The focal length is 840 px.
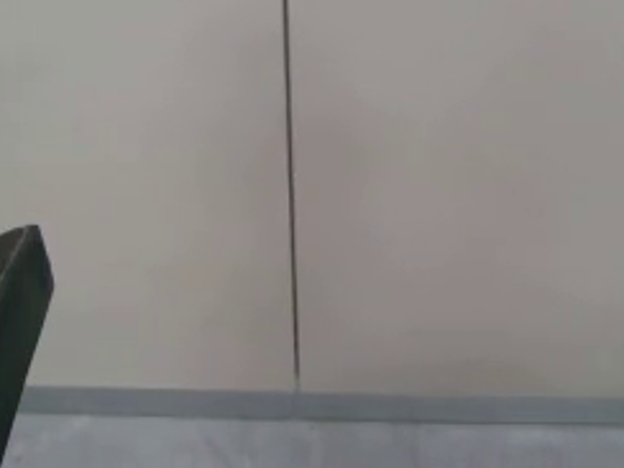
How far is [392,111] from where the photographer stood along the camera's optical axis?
1.950 ft

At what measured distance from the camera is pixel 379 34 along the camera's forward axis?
55.5 centimetres

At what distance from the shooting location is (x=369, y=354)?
780 millimetres

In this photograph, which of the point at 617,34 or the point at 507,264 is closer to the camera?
the point at 617,34

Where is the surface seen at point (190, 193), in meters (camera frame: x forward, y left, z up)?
(0.646, 0.094, 0.032)

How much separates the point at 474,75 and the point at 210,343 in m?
0.35

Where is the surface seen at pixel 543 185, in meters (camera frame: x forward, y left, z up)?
(0.637, -0.177, 0.037)

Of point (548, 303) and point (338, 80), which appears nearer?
point (338, 80)

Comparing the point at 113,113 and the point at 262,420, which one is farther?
the point at 262,420

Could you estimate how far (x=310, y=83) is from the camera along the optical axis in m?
0.58

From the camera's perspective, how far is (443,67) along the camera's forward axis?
1.871ft

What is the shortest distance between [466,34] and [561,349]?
347 mm

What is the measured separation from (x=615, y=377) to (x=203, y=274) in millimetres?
411

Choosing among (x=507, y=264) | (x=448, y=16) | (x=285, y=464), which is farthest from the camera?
(x=285, y=464)

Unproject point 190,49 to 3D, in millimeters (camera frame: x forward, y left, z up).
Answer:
(563, 81, 123)

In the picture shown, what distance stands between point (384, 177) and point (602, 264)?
208 mm

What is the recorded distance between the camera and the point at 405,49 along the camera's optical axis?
22.11 inches

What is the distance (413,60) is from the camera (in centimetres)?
56.8

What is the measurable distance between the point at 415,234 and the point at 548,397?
33.2cm

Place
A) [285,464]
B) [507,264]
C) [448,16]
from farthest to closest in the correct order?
1. [285,464]
2. [507,264]
3. [448,16]

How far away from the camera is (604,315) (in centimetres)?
73.9

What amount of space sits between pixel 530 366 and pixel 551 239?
16.7 cm

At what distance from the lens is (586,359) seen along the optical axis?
78.2cm
